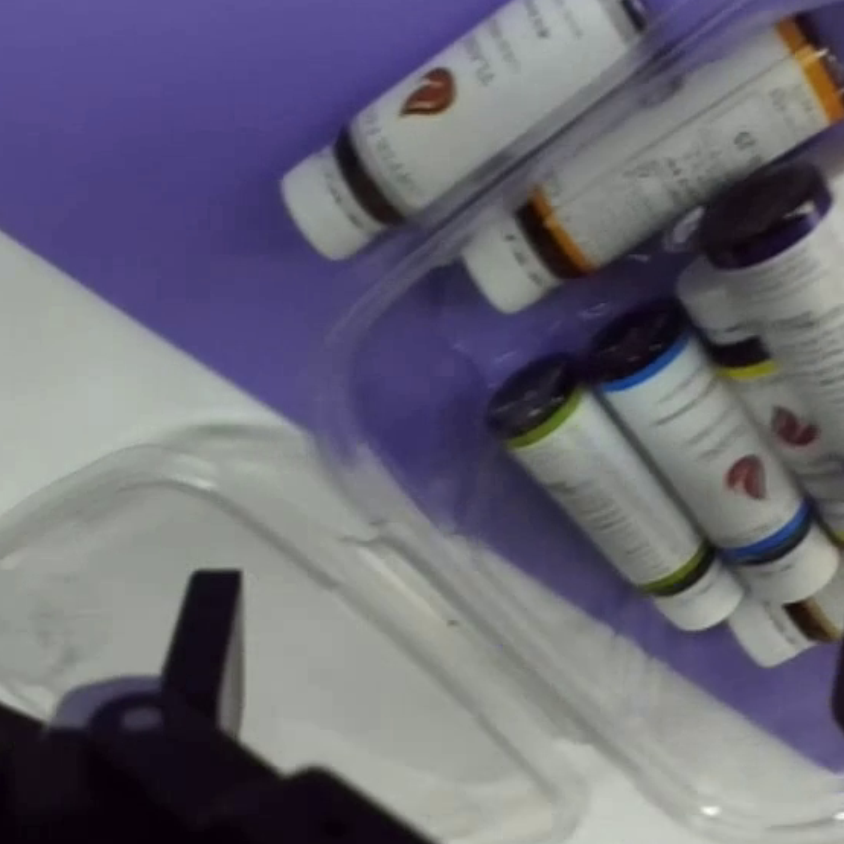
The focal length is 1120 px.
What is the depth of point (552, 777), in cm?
35.3
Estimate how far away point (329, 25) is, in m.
0.232
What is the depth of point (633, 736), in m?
0.340
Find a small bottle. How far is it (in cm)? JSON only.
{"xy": [463, 107], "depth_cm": 21.5}
